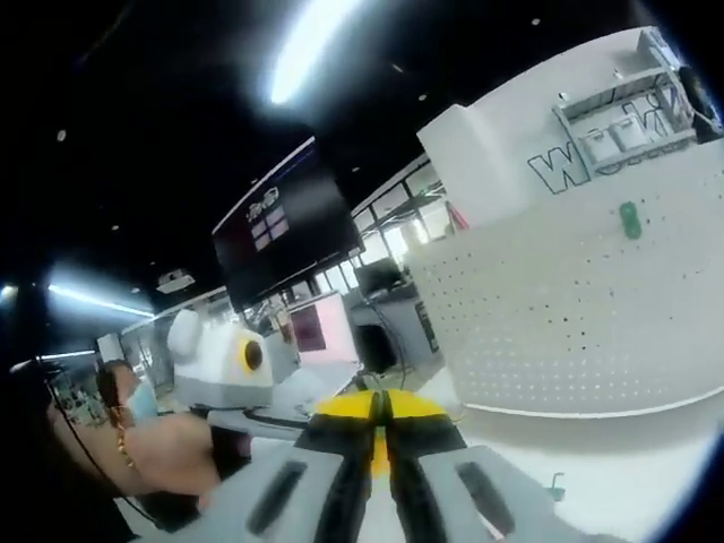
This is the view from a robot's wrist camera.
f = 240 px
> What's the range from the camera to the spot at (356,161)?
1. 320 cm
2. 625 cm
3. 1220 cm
1
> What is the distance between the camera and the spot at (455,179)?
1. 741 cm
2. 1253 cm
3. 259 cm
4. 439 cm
3
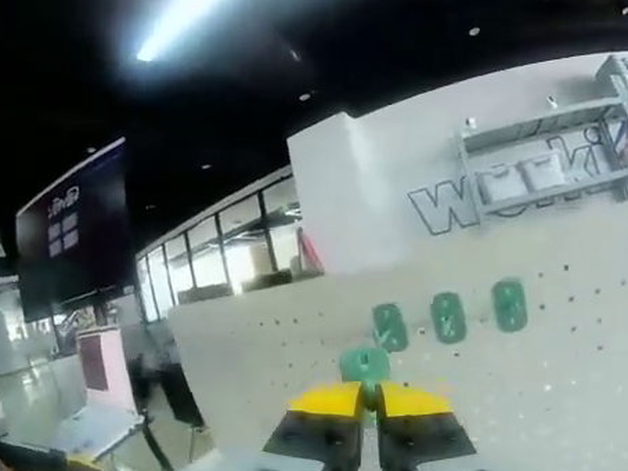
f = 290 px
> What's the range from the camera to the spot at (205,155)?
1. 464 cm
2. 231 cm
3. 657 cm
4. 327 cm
4
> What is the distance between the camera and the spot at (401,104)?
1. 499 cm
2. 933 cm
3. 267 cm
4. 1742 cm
3
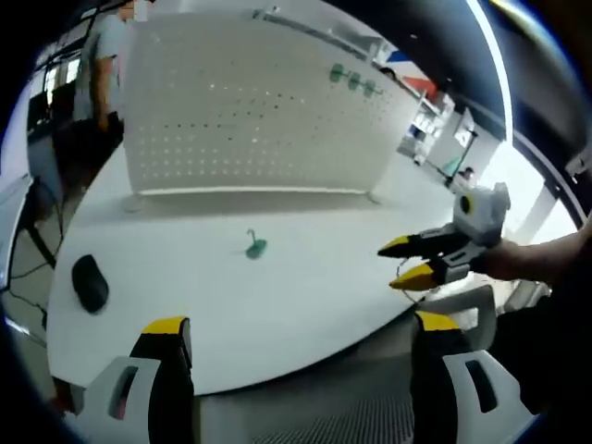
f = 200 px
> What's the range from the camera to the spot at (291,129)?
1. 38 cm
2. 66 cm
1
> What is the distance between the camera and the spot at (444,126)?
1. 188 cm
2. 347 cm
2
